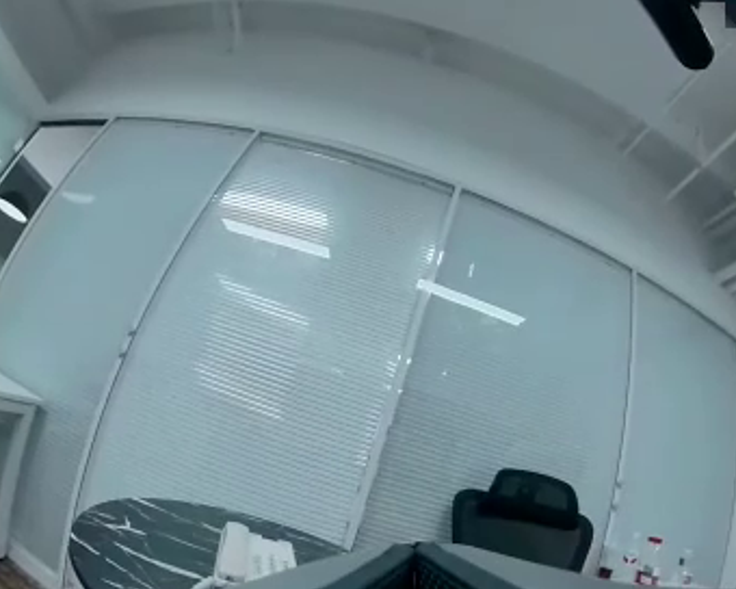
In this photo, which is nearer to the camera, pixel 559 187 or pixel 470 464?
pixel 470 464

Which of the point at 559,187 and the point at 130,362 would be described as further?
the point at 559,187

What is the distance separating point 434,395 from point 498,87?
6.868 ft

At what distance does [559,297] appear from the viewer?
1.349 metres

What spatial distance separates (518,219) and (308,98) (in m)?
1.329

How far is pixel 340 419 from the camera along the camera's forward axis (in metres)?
1.084

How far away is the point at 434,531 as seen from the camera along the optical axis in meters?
0.909

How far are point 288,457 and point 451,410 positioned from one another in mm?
610

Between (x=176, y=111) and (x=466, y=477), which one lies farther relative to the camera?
(x=176, y=111)

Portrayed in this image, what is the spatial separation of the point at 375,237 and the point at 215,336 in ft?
2.514

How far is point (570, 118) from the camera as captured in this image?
198.0 centimetres

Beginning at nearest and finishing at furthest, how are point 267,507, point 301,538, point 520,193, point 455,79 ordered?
point 301,538
point 267,507
point 520,193
point 455,79

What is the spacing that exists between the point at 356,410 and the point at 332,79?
192.0 cm

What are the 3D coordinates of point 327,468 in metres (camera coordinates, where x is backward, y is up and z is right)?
(-1.002, -0.586, -0.148)

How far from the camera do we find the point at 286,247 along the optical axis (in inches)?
54.47

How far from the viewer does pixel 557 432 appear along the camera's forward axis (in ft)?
3.525

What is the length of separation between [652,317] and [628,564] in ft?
3.992

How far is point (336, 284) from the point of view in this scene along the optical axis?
1319 mm

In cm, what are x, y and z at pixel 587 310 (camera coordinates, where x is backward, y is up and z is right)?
(-133.0, -3.5, 101.2)

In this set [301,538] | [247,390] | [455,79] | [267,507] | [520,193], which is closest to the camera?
[301,538]

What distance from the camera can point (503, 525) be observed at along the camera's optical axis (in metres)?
0.814

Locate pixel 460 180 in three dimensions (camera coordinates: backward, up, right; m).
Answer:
(-1.586, 0.572, 0.439)

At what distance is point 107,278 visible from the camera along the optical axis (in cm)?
127.4
